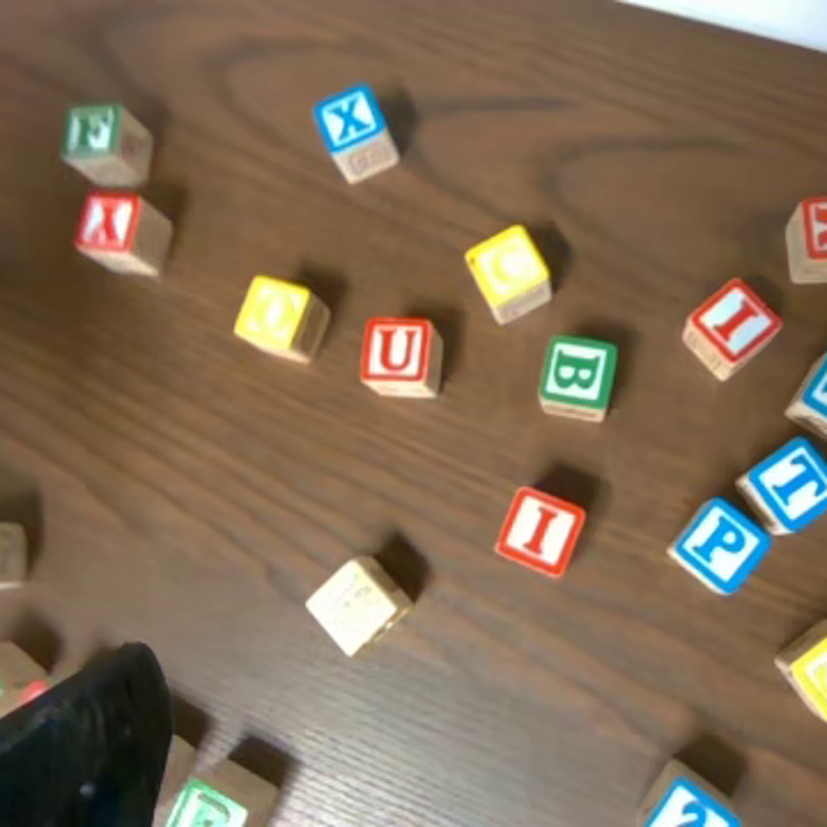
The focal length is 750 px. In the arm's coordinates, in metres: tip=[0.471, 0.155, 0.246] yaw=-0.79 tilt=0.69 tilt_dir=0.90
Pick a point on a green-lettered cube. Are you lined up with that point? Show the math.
Green-lettered cube: pixel (580, 366)
Where the gripper would land if it went straight down: (570, 626)
Error right in the image: about 0.006 m
Error up in the image: about 0.111 m
Image right, in the arm's axes = (cos(yaw), sin(yaw)) = (cos(-0.79), sin(-0.79)) = (0.704, -0.710)
Image up, in the arm's axes = (-sin(yaw), cos(yaw)) = (0.710, 0.704)
Move = error right * image right + error up * image up = 0.006 * (0.704, -0.710) + 0.111 * (0.710, 0.704) = (0.083, 0.074) m
Target = tip + move = (0.471, 0.155) + (0.083, 0.074) = (0.554, 0.229) m
Length of the move = sqrt(0.083^2 + 0.074^2) = 0.111 m
Lined up (within 0.02 m)? 0.111 >= 0.02, so no
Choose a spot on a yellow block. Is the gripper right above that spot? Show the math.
Yellow block: pixel (274, 311)
Where the gripper would land if it went straight down: (570, 626)
Error right in the image: about -0.136 m
Error up in the image: about 0.141 m
Image right, in the arm's axes = (cos(yaw), sin(yaw)) = (cos(-0.79), sin(-0.79)) = (0.704, -0.710)
Image up, in the arm's axes = (-sin(yaw), cos(yaw)) = (0.710, 0.704)
Move = error right * image right + error up * image up = -0.136 * (0.704, -0.710) + 0.141 * (0.710, 0.704) = (0.004, 0.196) m
Target = tip + move = (0.471, 0.155) + (0.004, 0.196) = (0.475, 0.351) m
Length of the move = sqrt(0.004^2 + 0.196^2) = 0.196 m
Lined up (within 0.02 m)? 0.196 >= 0.02, so no
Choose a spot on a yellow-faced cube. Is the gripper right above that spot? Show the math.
Yellow-faced cube: pixel (508, 267)
Where the gripper would land if it went straight down: (570, 626)
Error right in the image: about -0.026 m
Error up in the image: about 0.157 m
Image right, in the arm's axes = (cos(yaw), sin(yaw)) = (cos(-0.79), sin(-0.79)) = (0.704, -0.710)
Image up, in the arm's axes = (-sin(yaw), cos(yaw)) = (0.710, 0.704)
Move = error right * image right + error up * image up = -0.026 * (0.704, -0.710) + 0.157 * (0.710, 0.704) = (0.093, 0.129) m
Target = tip + move = (0.471, 0.155) + (0.093, 0.129) = (0.564, 0.284) m
Length of the move = sqrt(0.093^2 + 0.129^2) = 0.159 m
Lined up (within 0.02 m)? 0.159 >= 0.02, so no
